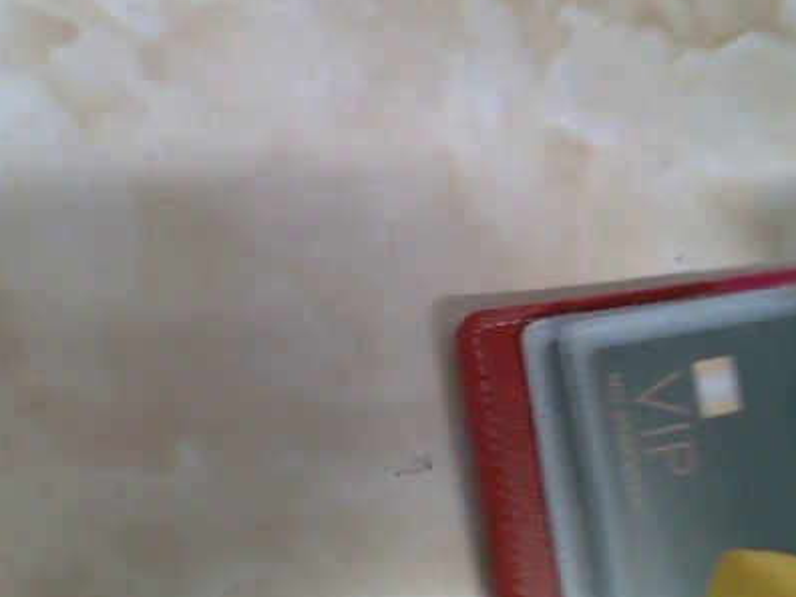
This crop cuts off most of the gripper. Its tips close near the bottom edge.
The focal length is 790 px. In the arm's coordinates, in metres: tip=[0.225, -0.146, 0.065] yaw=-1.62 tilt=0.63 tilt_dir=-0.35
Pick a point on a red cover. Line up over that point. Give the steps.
Red cover: at (501, 425)
Where the gripper would land: (249, 521)
Error right in the image ≈ 0.048 m
Error up in the image ≈ 0.017 m
Image right, in the arm's axes = (cos(yaw), sin(yaw)) = (cos(-1.62), sin(-1.62)) = (-0.049, -0.999)
Image up, in the arm's axes = (-sin(yaw), cos(yaw)) = (0.999, -0.049)
Move = error right × image right + error up × image up = 0.048 × (-0.049, -0.999) + 0.017 × (0.999, -0.049) = (0.015, -0.049) m
Goal = tip + move = (0.225, -0.146) + (0.015, -0.049) = (0.240, -0.195) m
Distance to move = √(0.015² + (-0.049)²) = 0.051 m
Lined up before the move (within 0.02 m)? 0.051 ≥ 0.02, so no
